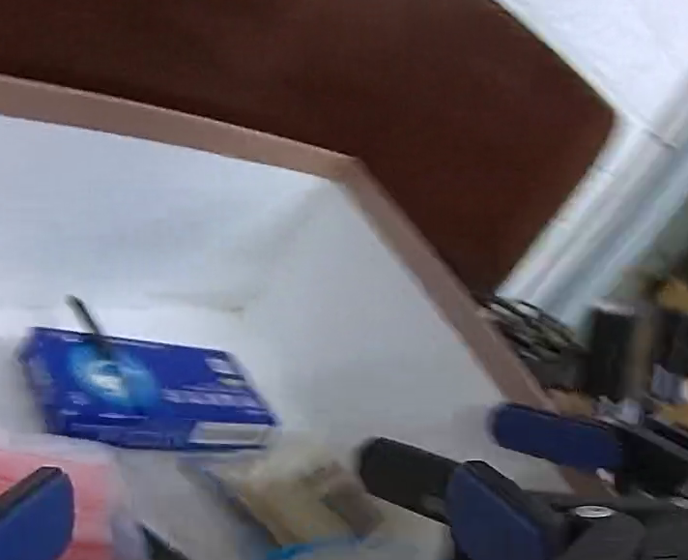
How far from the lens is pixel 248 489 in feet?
0.969

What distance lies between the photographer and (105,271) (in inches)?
13.25

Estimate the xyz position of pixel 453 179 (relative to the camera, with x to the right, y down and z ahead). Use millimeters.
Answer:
(77, -70, 497)

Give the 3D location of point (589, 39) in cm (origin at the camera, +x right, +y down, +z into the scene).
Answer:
(20.8, -19.9, 55.5)

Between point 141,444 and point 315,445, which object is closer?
point 141,444

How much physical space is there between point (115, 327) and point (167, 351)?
3.9 centimetres

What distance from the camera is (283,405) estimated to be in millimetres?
392

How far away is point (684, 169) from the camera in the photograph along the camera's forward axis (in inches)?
34.94

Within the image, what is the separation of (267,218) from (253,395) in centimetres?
9.3

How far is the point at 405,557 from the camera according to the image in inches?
12.25

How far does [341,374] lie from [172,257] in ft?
0.354

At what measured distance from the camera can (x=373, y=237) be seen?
36.9 centimetres

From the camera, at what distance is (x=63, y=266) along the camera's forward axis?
1.039ft

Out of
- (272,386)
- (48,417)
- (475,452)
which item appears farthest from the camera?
(272,386)

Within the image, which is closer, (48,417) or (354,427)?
(48,417)

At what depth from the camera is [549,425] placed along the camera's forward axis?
0.278 meters

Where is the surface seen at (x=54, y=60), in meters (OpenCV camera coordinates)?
(-0.108, -0.085, 0.250)

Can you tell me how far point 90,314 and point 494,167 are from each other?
12.26 inches

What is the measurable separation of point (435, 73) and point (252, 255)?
14.8 centimetres

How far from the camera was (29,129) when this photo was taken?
0.250 meters

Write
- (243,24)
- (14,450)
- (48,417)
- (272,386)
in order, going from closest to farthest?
(14,450)
(48,417)
(243,24)
(272,386)

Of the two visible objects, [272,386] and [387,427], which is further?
[272,386]

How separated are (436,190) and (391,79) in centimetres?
12.4
